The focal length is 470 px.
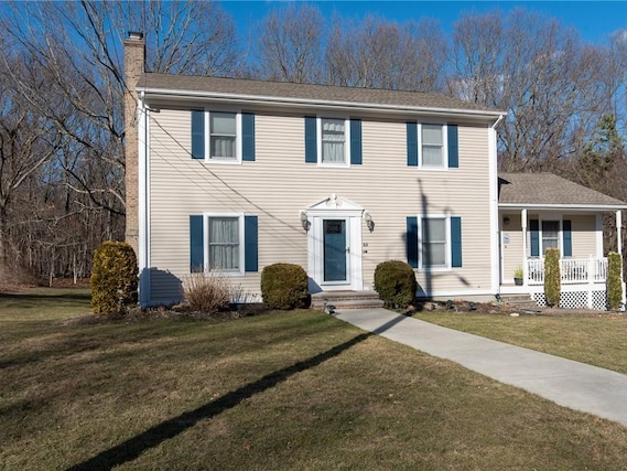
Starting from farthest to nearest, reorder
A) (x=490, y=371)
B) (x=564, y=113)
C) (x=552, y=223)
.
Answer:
(x=564, y=113) > (x=552, y=223) > (x=490, y=371)

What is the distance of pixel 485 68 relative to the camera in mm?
29393

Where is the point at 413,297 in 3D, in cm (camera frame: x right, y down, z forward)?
(255, 157, 1192)

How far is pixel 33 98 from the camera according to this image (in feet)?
70.2

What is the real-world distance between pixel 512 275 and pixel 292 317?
8106 mm

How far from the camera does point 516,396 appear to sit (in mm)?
4654

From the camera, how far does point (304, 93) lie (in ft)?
43.5

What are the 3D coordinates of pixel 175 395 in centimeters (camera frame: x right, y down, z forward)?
(-139, 162, 479)

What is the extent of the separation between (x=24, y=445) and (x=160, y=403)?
1183 millimetres

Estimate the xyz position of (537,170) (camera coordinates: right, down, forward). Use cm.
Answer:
(1322, -384, 2766)

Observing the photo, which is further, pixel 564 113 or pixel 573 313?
pixel 564 113

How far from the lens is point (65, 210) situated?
28321 mm

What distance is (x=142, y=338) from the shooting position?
7980 mm

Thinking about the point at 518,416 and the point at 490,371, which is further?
the point at 490,371

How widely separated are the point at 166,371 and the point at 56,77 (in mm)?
18416

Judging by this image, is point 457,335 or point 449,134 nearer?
point 457,335

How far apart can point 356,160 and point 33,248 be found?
848 inches

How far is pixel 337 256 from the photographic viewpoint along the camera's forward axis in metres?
12.8

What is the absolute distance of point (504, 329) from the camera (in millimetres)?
8844

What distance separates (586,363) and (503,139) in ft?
82.5

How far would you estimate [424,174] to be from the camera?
13.4 meters

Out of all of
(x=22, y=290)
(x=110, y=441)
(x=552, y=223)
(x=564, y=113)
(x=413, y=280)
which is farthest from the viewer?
(x=564, y=113)

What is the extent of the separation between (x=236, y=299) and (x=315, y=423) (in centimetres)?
828
